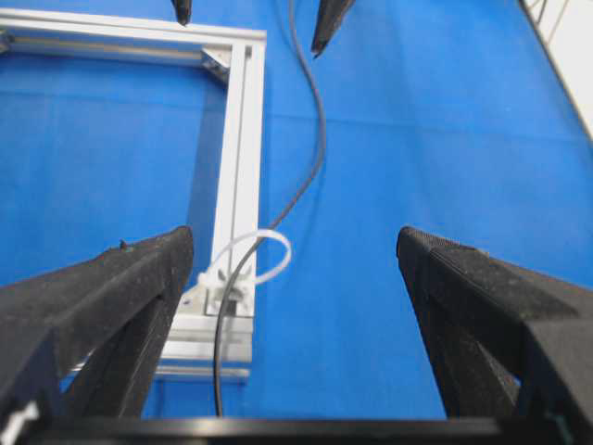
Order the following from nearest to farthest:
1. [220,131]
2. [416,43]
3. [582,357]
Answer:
[582,357], [220,131], [416,43]

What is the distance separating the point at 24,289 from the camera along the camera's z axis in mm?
93

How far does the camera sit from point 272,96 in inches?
21.70

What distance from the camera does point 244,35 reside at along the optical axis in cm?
56.0

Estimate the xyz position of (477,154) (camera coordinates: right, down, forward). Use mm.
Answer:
(172, -57, 529)

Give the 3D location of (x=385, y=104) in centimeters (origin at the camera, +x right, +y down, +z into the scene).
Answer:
(9.5, -10.9, 56.3)

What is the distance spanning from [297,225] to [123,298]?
34.4cm

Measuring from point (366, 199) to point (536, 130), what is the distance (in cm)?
21.0

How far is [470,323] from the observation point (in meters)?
0.10

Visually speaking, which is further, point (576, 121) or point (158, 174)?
point (576, 121)

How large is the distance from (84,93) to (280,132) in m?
0.18

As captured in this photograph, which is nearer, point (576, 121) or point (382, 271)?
point (382, 271)

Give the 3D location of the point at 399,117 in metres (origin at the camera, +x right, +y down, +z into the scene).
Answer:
(0.106, -0.095, 0.552)

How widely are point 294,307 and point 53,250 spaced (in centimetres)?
17.0

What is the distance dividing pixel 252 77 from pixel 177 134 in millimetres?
88

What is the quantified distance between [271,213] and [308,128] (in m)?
0.11

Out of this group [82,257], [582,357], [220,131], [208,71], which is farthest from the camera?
[208,71]

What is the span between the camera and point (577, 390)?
0.07 metres

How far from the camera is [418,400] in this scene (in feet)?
1.19

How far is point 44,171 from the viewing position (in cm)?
45.4

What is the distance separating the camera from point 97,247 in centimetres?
41.2

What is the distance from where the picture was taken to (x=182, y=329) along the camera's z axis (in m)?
0.35

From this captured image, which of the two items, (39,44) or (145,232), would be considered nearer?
(145,232)
